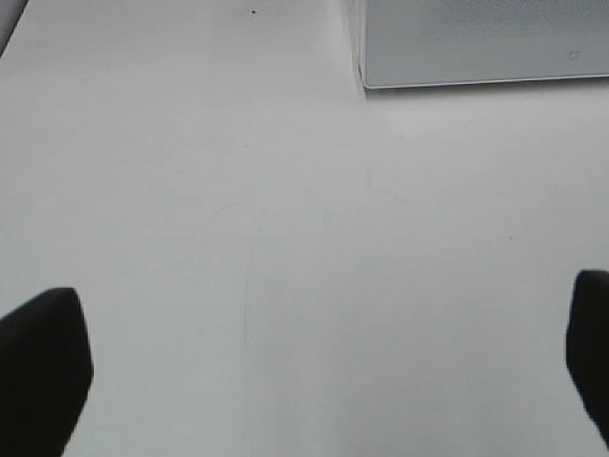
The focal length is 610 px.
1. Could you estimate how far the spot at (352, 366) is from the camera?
385 millimeters
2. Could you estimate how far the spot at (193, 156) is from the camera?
505 millimeters
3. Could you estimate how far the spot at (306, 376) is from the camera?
383 millimeters
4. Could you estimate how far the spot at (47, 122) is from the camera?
540 millimeters
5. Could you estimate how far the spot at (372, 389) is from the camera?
375 millimeters
